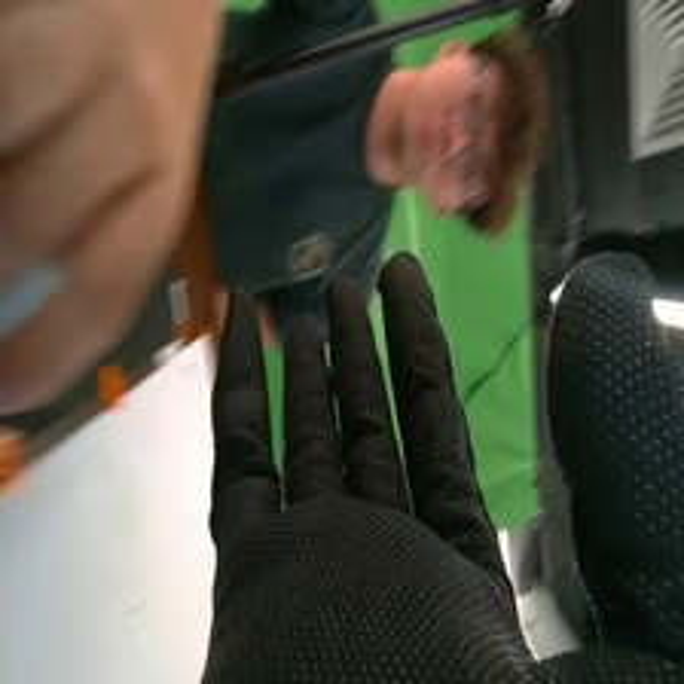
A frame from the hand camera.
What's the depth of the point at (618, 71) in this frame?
72.8in
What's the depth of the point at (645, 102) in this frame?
58.8in
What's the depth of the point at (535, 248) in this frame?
99.4in
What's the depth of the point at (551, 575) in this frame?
112.1in
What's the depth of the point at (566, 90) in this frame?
85.2in
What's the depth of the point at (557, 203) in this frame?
92.0in
